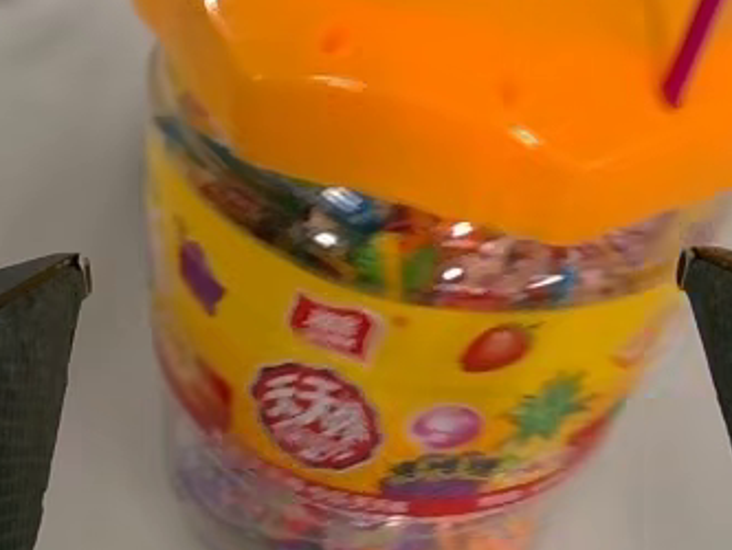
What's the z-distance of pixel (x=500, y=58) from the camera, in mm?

Approx. 114 mm.

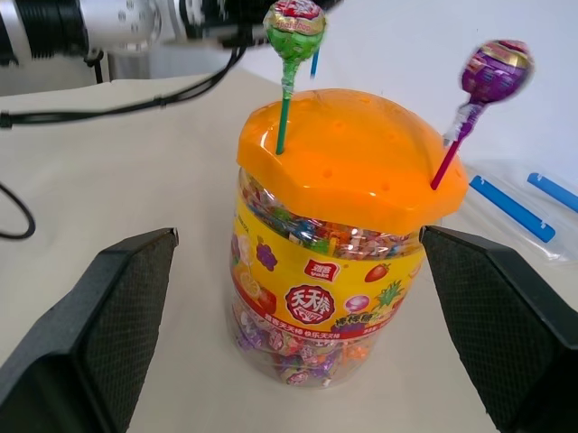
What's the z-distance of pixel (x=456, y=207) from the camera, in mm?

Approx. 158 mm.

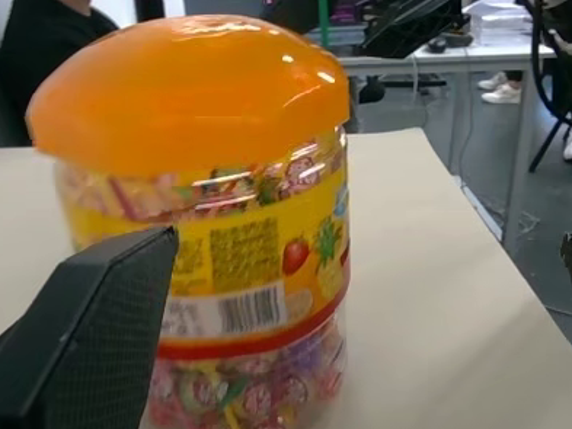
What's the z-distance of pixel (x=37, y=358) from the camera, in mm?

Approx. 62 mm.

